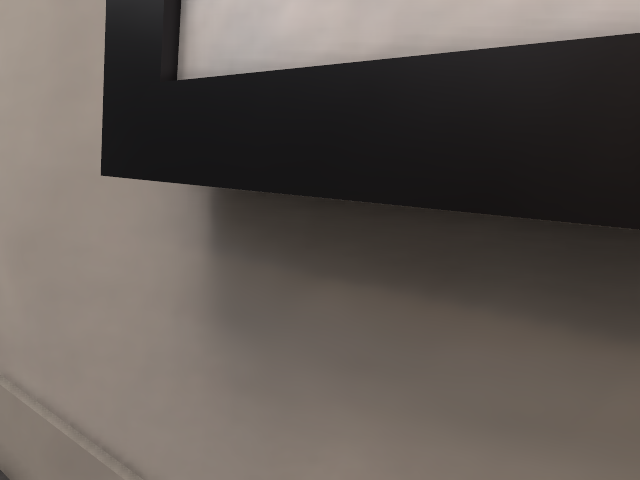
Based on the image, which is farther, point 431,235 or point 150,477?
point 150,477

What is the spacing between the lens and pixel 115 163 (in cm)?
20.6

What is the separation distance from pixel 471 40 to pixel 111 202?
337 mm

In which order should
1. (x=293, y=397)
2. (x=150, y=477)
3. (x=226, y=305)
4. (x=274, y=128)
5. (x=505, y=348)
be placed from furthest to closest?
(x=150, y=477), (x=226, y=305), (x=293, y=397), (x=505, y=348), (x=274, y=128)

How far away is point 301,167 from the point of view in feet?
0.475

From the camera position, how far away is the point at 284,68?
158mm

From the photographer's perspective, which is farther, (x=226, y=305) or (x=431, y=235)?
(x=226, y=305)

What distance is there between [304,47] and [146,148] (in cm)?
9.9

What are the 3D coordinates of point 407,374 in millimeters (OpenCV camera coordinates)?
(51, 78, 210)

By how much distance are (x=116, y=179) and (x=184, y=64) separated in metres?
0.196

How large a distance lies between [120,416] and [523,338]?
0.367m

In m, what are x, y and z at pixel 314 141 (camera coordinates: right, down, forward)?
(-0.002, -0.039, 0.141)

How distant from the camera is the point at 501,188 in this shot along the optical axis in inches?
4.34

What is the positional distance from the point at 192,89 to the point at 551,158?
15.3cm

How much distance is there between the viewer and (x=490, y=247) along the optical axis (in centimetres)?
18.5

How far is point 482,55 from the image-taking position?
0.111 metres

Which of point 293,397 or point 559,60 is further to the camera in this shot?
point 293,397

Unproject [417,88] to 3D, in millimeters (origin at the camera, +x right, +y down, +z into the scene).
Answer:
(33, -51, 121)

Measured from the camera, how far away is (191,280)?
0.296m

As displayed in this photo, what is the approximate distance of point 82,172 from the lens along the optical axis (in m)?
0.367

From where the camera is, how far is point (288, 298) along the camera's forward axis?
9.80 inches

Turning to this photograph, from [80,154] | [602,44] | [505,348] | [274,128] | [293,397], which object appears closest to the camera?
[602,44]

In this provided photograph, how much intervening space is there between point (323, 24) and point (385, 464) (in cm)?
23.9
